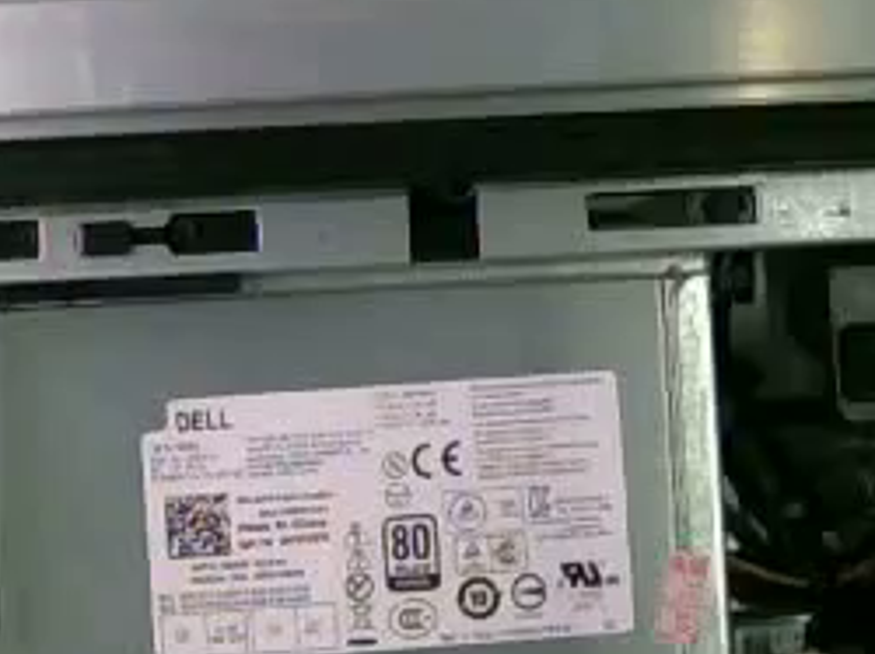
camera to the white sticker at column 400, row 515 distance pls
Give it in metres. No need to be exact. 0.22 m from the camera.
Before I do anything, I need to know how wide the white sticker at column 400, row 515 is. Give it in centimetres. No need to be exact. Something like 4 cm.
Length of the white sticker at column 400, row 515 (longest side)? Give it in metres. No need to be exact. Best guess, 0.08 m.
